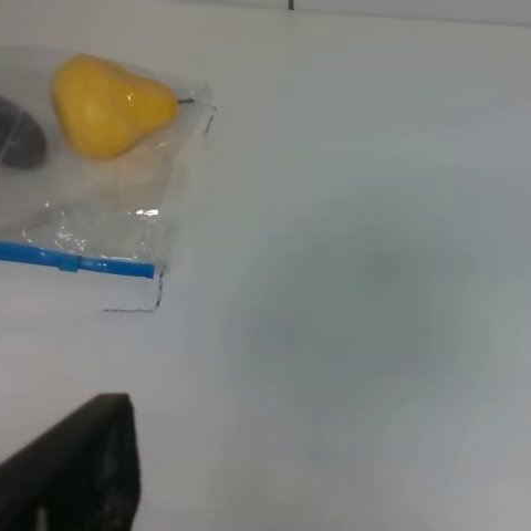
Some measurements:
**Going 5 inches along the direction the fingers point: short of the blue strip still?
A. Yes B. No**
A

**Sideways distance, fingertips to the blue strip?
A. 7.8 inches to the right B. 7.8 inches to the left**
B

